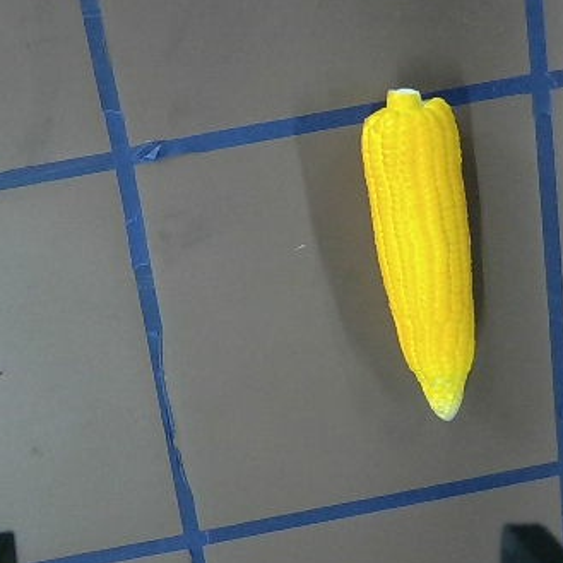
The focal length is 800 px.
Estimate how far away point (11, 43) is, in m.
0.425
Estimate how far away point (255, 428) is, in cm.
48.6
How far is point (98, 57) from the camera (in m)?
0.430
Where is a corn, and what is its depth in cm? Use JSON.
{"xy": [409, 139], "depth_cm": 40.5}
